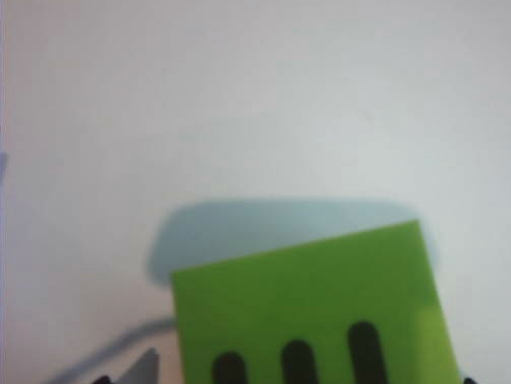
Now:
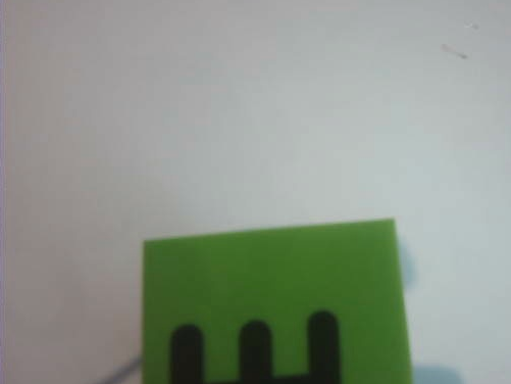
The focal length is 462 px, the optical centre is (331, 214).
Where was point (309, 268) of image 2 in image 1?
moved
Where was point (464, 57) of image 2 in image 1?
out of view
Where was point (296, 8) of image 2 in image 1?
out of view
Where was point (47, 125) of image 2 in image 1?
out of view
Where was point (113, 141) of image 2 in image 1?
out of view
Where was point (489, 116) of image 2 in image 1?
out of view
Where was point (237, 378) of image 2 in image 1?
on the gripper
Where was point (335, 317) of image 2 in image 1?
moved
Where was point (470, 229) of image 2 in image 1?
[156, 65]
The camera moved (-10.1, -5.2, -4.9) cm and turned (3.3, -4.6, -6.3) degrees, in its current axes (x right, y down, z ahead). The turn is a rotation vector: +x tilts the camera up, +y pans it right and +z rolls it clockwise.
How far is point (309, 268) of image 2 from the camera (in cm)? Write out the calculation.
Match in image 1: it moved, so can't triangulate
Depth ≈ 8.3 cm
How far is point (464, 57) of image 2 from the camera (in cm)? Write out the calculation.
Match in image 1: out of view, so can't triangulate
Depth ≈ 23.2 cm
